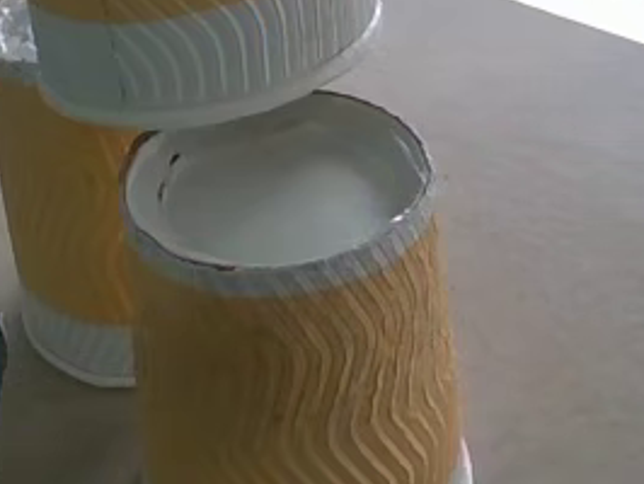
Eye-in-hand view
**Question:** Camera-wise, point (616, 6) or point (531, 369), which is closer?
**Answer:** Point (531, 369)

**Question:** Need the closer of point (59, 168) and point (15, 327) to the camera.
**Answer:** Point (59, 168)

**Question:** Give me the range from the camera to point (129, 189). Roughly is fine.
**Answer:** 17 cm

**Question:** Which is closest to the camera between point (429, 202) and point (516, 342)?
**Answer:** Point (429, 202)

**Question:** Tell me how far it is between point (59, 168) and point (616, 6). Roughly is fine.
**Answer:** 25 cm

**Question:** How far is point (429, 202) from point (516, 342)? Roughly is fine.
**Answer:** 9 cm

